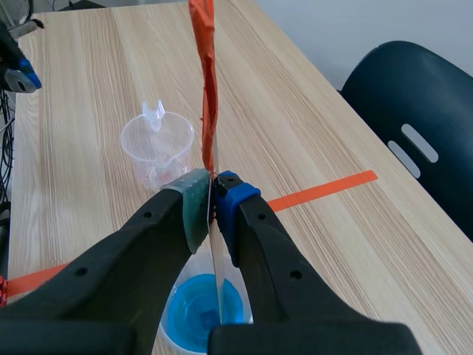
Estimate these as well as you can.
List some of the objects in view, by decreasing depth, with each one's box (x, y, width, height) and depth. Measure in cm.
1. black plastic chair: [341, 41, 132, 199], 63.1 cm
2. clear plastic cup: [120, 101, 74, 91], 44.0 cm
3. orange tape strip: [7, 171, 371, 126], 33.6 cm
4. clear plastic cup: [158, 247, 94, 107], 31.8 cm

